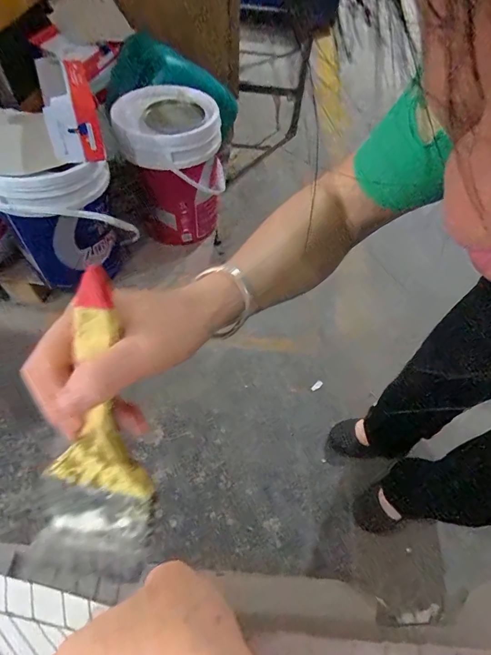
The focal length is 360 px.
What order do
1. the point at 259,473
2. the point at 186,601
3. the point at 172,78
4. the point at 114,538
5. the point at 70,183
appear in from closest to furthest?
the point at 186,601, the point at 114,538, the point at 70,183, the point at 259,473, the point at 172,78

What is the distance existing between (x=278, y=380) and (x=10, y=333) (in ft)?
2.96

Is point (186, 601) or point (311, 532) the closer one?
point (186, 601)

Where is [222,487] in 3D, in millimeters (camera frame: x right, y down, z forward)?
(-59, 421, 959)

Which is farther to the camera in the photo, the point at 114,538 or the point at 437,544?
the point at 437,544

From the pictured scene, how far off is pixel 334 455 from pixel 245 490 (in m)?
0.27

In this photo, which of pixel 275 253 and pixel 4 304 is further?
pixel 4 304

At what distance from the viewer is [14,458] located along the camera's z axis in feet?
3.20

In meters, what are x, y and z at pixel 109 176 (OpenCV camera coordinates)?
(-0.346, -0.384, 0.923)

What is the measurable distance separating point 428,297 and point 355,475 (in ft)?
1.97

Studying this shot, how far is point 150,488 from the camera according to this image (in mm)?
221

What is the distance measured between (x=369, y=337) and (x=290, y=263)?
3.143 feet

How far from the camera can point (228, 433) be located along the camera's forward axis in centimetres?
103.1

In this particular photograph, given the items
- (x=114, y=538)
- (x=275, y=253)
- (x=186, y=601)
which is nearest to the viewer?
(x=186, y=601)

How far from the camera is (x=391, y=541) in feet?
2.93

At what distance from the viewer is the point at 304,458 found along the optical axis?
40.93 inches

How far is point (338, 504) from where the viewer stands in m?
0.95

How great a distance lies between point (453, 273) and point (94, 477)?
120.3 cm

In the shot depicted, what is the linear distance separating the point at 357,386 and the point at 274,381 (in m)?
0.27

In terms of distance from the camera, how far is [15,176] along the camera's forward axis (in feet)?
2.64

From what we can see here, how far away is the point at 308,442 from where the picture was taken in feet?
3.49

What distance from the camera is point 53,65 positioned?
0.93 m

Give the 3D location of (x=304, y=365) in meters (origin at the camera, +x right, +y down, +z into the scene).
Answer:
(0.188, 0.122, 1.160)
